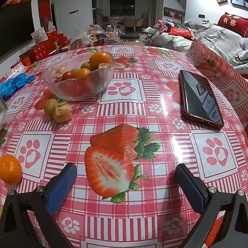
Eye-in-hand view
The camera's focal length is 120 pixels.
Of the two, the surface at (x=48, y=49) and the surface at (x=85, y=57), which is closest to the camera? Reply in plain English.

That's the surface at (x=85, y=57).

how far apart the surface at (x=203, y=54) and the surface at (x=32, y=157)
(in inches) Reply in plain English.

Best guess: 19.5 inches.

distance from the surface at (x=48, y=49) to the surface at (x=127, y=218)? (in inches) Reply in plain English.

roughly 93.6 inches

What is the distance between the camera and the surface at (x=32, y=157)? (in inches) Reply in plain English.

Maybe 4.6 inches.

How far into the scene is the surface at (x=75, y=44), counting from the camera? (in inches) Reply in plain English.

The surface at (x=75, y=44) sits about 20.1 inches away.

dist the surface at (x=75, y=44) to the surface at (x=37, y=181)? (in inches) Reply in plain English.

~26.8 inches

